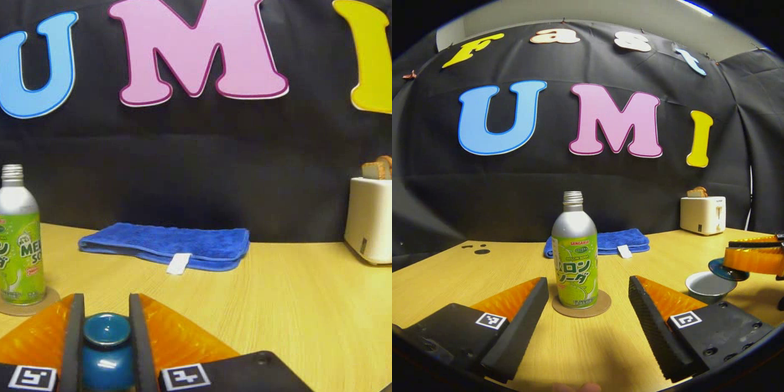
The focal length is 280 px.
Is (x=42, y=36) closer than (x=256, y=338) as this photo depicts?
No

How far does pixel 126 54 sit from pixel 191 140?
30.4 centimetres

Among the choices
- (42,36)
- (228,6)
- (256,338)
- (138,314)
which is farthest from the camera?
(42,36)

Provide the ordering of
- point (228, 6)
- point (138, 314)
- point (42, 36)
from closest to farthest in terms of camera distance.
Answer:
point (138, 314), point (228, 6), point (42, 36)

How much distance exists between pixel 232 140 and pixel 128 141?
265 mm

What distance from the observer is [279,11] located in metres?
0.483

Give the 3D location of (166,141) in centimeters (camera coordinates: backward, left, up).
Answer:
(-64.8, 7.0, 15.1)

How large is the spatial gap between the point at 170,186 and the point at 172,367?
0.614m

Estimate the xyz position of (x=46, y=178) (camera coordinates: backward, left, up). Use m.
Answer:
(-0.745, 0.464, 0.057)

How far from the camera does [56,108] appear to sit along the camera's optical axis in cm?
66.7

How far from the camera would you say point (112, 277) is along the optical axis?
0.444 meters

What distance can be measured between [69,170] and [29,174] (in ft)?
0.568

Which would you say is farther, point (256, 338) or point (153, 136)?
point (153, 136)

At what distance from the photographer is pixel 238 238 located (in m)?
0.613

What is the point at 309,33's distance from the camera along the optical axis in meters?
0.483

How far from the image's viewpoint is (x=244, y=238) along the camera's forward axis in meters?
0.618

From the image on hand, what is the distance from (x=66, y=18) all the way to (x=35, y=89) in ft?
0.915

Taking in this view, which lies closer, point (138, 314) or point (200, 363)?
point (200, 363)

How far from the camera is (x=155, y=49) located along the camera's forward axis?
0.572m

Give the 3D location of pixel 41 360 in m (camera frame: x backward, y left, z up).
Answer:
(-0.069, 0.048, -0.070)

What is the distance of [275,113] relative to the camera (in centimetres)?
57.4

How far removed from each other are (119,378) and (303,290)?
0.374 m

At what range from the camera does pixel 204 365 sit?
0.242 ft
